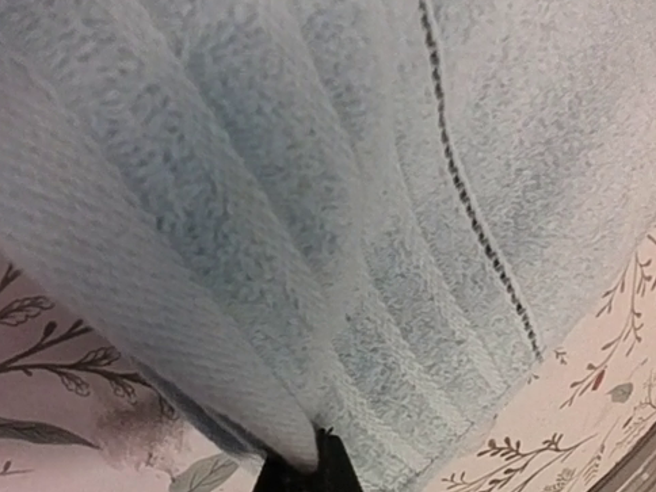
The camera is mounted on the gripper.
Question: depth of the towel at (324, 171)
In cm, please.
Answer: about 8.8 centimetres

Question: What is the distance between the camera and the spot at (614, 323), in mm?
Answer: about 164 millimetres

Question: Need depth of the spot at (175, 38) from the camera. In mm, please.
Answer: about 68 millimetres

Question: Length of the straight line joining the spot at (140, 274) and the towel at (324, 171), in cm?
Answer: about 3.9 centimetres

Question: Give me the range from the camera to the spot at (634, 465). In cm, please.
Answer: about 24.3 centimetres

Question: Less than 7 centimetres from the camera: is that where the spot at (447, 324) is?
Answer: no

